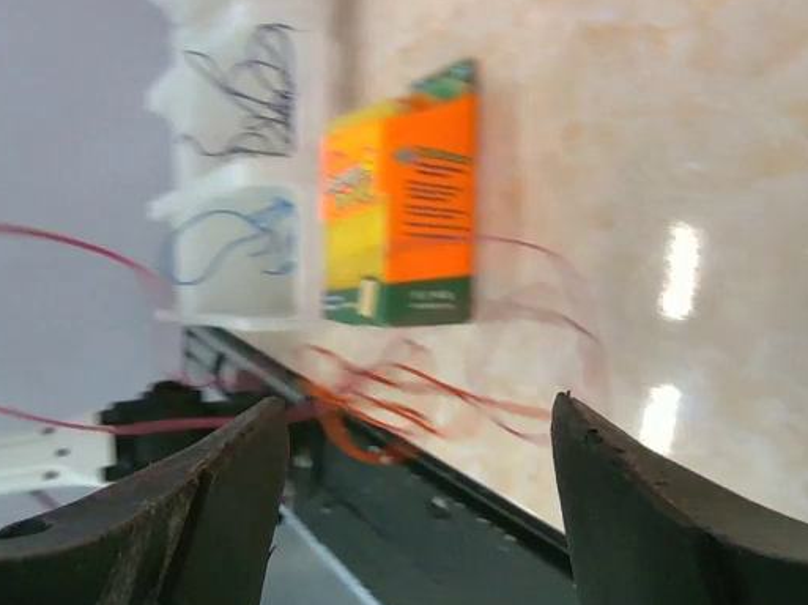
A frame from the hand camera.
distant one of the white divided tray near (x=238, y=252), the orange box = The white divided tray.
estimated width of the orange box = 9.2 cm.
